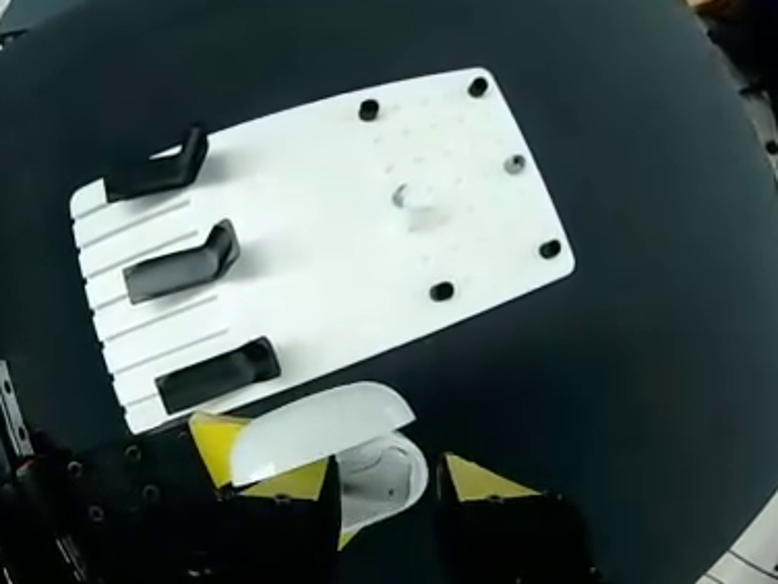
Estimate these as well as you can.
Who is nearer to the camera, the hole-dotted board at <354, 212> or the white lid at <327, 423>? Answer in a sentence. In the depth comparison of the hole-dotted board at <354, 212> and the white lid at <327, 423>, the closer one is the white lid.
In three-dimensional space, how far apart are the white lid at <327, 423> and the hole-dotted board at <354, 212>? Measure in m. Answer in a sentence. From the white lid at <327, 423> to the hole-dotted board at <354, 212> it is 0.173 m.
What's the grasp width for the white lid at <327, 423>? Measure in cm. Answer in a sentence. From the image, the width of the white lid at <327, 423> is estimated at 1.5 cm.
